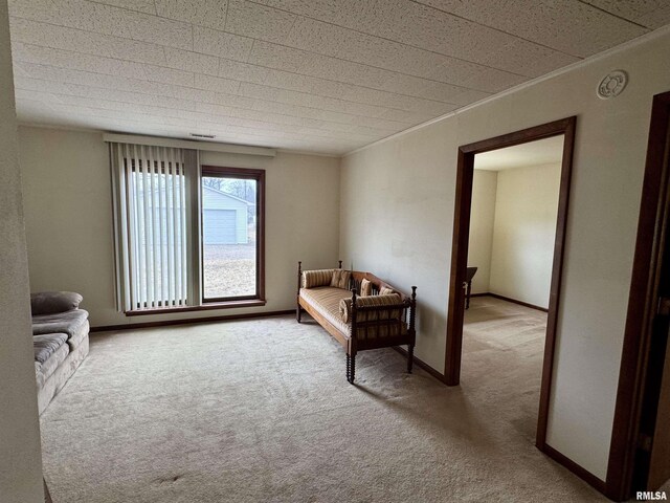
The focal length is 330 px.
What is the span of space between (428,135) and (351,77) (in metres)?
1.30

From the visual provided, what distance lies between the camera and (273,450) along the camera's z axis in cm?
212

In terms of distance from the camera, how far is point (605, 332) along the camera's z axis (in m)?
1.83

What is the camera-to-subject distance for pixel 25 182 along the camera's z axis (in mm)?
3699

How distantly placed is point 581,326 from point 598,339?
0.10m

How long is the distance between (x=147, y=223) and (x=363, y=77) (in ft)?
11.0

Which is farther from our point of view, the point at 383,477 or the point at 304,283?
the point at 304,283

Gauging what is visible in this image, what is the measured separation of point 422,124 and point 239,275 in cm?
332

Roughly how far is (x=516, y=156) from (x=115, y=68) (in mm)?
4941

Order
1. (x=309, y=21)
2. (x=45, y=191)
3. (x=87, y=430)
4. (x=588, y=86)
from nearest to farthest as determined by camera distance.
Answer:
(x=309, y=21) < (x=588, y=86) < (x=87, y=430) < (x=45, y=191)

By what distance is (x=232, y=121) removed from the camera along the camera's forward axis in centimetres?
329

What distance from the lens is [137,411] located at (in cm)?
250

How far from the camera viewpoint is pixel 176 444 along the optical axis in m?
2.15

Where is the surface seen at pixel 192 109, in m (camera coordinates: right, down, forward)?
(-1.29, -1.28, 2.95)

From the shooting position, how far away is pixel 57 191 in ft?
12.6

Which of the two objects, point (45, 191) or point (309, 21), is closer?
point (309, 21)

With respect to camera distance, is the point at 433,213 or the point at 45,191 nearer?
the point at 433,213

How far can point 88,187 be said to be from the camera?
13.0ft

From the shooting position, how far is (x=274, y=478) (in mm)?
1888

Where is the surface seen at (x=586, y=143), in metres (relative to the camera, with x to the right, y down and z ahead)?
(1.47, -0.63, 1.90)

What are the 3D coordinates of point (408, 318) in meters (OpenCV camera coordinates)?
(0.78, 0.70, 3.45)

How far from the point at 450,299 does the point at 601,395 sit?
4.10ft

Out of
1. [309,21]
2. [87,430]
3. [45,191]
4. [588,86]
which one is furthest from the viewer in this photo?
[45,191]
